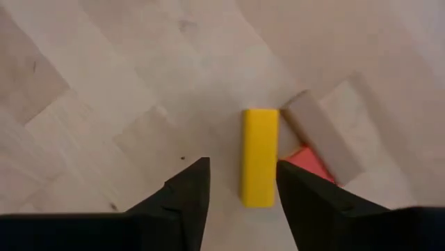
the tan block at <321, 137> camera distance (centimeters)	16.4
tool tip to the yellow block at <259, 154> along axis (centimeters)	5.1
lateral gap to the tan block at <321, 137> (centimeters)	6.1 to the right
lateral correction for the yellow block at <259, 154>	right
